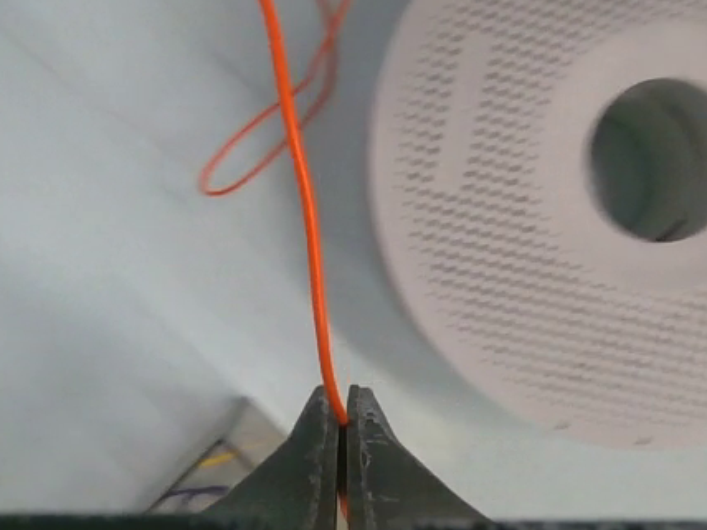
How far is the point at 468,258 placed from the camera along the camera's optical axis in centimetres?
21.8

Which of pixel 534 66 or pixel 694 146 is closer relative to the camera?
pixel 534 66

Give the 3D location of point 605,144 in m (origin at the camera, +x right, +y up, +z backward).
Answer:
(0.109, 0.052, -0.284)

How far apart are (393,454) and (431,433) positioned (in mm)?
193

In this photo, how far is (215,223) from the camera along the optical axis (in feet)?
0.91

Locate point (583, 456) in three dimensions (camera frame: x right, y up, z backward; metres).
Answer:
(0.105, -0.087, -0.287)

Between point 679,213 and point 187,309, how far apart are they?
0.20m

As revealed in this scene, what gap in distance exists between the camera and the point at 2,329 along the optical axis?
275 mm

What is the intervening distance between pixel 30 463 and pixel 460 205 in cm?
21.6

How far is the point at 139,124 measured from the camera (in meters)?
0.28

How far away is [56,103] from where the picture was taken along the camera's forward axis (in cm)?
27.5

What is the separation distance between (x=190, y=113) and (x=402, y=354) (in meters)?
0.14

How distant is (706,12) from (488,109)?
0.259 feet

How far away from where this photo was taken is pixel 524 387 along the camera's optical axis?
0.22m

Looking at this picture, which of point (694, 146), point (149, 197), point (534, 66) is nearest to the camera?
point (534, 66)

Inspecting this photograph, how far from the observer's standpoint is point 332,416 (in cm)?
11.9

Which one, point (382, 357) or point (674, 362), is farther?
point (382, 357)

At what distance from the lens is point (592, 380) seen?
0.722 ft

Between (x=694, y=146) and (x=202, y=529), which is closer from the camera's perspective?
(x=202, y=529)

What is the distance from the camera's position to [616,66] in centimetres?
21.8

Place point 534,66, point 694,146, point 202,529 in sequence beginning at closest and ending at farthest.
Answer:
point 202,529 < point 534,66 < point 694,146

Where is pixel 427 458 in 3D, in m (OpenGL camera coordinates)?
(0.033, -0.087, -0.284)

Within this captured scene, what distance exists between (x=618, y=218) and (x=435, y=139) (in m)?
0.12
